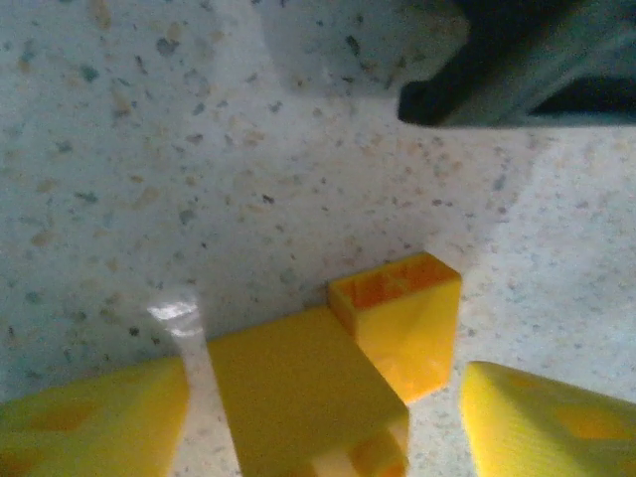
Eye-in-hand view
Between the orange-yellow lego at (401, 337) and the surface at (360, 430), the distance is 1.2 inches.
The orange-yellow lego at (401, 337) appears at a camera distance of 3.8 inches.
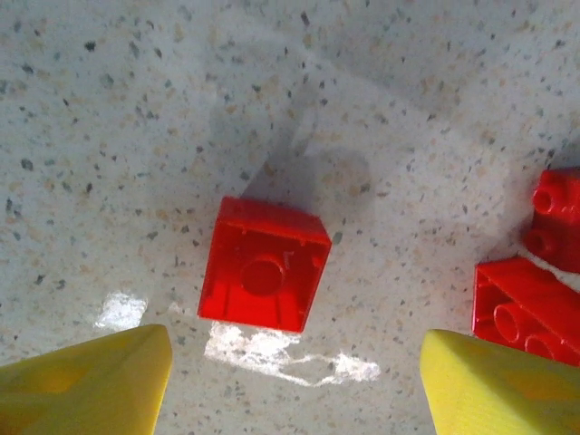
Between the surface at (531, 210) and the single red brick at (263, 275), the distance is 3.9 inches.
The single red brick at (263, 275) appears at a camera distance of 3.9 inches.
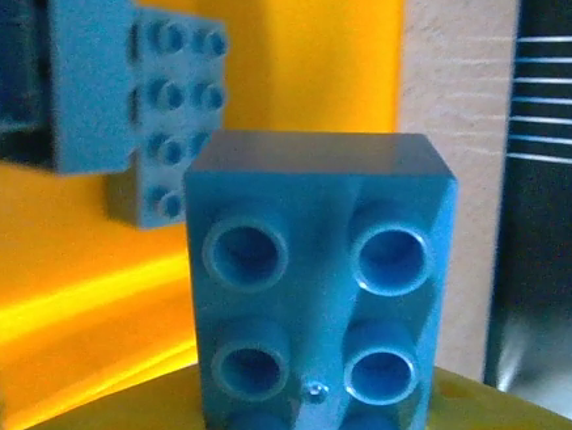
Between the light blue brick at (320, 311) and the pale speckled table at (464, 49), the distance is 13.5 inches.
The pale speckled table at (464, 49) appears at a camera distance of 14.2 inches.
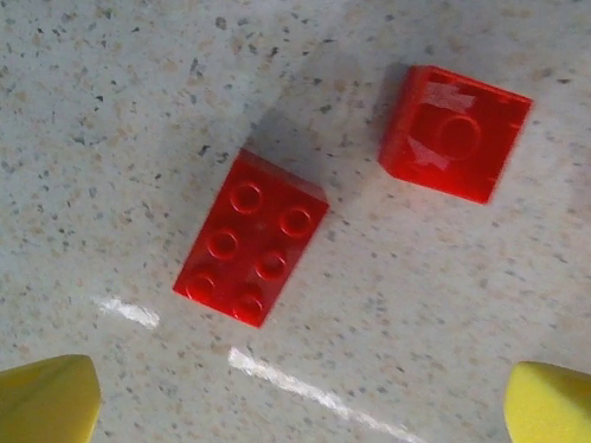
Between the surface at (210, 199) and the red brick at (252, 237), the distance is 1.1 inches.
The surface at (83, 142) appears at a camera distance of 5.8 inches.
